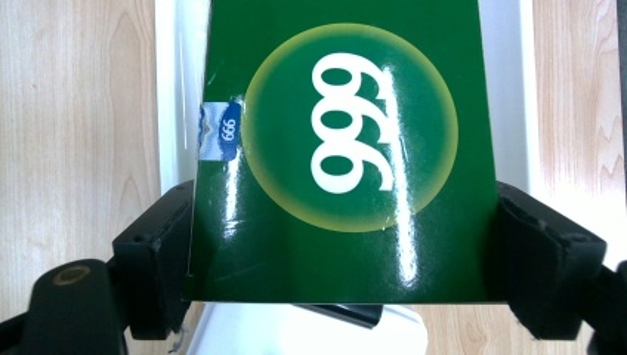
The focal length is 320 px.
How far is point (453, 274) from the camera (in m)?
0.079
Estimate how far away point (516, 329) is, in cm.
30.1
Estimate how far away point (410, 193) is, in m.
0.081
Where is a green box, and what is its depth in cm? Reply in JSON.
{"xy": [346, 198], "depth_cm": 8.1}
